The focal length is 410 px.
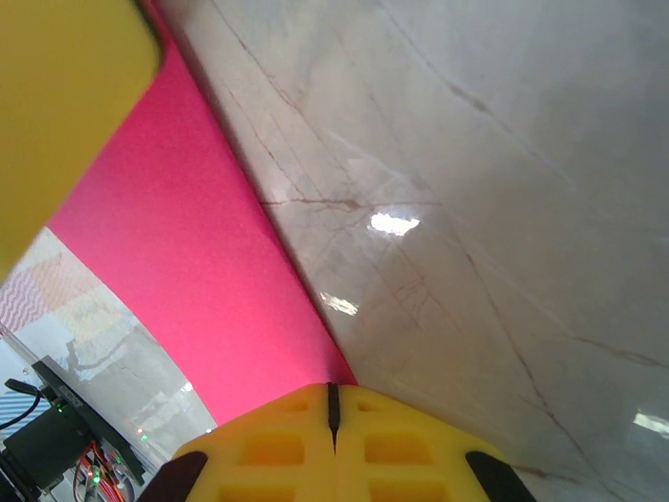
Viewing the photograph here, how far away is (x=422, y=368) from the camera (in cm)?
7.2

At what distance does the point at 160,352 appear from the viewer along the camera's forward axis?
0.164 metres

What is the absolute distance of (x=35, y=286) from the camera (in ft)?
0.865

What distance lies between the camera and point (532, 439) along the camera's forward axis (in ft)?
0.213

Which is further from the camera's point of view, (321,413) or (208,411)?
(208,411)

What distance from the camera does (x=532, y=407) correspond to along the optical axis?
0.201 ft

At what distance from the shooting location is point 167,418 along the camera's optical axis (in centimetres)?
22.1

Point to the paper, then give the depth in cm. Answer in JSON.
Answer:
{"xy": [188, 251], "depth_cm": 10.0}

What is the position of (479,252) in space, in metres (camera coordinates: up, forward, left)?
(0.000, 0.054, -0.020)

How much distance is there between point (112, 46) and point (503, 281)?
5.9cm

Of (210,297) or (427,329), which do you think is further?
(210,297)

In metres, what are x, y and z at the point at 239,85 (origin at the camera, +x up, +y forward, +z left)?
(0.026, 0.065, 0.014)

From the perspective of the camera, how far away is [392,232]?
61mm

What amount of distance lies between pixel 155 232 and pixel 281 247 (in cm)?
4.5

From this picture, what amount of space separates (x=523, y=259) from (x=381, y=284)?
0.078 feet

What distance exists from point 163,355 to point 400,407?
0.118m

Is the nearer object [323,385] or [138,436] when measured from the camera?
[323,385]

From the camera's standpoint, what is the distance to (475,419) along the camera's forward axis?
0.071m
